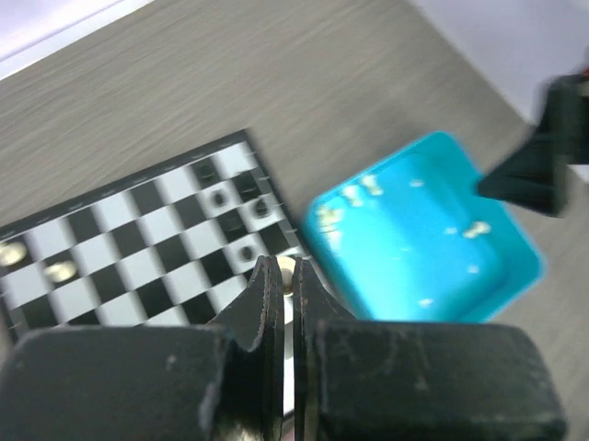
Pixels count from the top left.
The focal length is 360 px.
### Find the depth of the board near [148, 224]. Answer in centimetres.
35.5 cm

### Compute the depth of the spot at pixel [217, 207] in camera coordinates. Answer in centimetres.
36.8 cm

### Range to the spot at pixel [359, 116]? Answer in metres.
0.438 m

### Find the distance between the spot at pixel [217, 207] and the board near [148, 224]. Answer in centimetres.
6.9 cm

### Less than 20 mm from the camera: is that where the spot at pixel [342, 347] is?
no

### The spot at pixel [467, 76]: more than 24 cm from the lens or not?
yes

